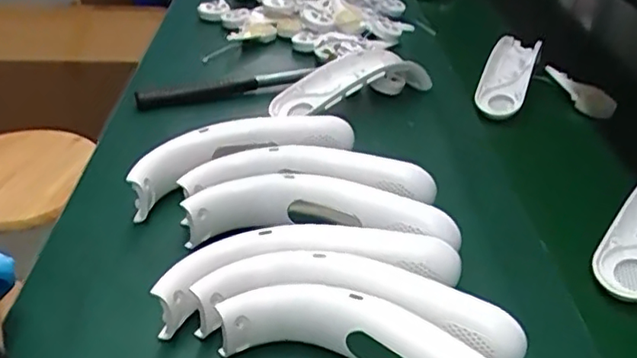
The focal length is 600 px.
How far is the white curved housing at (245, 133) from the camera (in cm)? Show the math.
Opposite edges: (134, 203), (352, 128)
True span ≈ 19.8 cm
Span in the image = √((352 − 134)² + (203 − 128)²) = 231 px
Depth = focal length × true span / span in the image = 600 × 19.8 / 231 = 51.4 cm
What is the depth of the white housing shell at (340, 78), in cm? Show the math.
Opposite edges: (268, 108), (429, 76)
True span ≈ 17.8 cm
Span in the image = √((429 − 268)² + (108 − 76)²) = 164 px
Depth = focal length × true span / span in the image = 600 × 17.8 / 164 = 65.1 cm
